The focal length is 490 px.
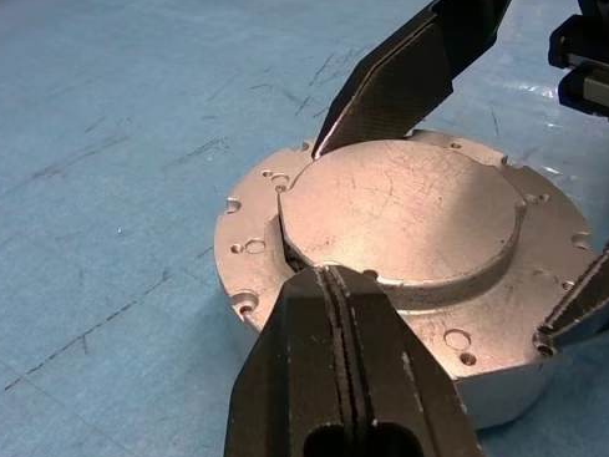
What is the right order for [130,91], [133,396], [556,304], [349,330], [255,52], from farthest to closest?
[255,52] > [130,91] > [133,396] > [556,304] > [349,330]

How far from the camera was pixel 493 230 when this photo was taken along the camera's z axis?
0.363ft

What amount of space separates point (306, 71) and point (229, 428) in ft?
0.76

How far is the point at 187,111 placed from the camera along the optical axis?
23.2cm

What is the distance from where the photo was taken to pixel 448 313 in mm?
102

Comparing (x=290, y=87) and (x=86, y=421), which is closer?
(x=86, y=421)

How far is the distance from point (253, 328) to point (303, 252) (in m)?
0.02

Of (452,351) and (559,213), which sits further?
(559,213)

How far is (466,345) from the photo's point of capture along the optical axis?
97mm

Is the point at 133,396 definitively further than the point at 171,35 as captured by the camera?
No

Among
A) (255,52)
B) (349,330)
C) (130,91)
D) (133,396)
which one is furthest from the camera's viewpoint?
(255,52)

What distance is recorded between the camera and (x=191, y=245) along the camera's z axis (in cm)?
16.5

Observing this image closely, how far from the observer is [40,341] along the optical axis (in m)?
0.14

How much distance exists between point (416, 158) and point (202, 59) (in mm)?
187

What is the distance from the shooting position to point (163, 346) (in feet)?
0.44

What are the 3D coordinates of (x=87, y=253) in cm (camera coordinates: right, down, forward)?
(-7.2, 0.8, 16.2)

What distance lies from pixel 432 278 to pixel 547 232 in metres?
0.04

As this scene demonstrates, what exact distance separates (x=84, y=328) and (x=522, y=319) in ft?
0.38

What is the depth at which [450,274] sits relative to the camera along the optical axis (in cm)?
10.2

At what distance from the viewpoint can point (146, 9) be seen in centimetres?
33.7

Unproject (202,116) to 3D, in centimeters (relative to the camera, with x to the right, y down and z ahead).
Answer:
(-4.7, -5.2, 22.9)

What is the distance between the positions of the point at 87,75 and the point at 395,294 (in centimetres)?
23.0

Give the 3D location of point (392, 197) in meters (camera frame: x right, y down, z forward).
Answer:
(0.021, -0.007, 0.119)
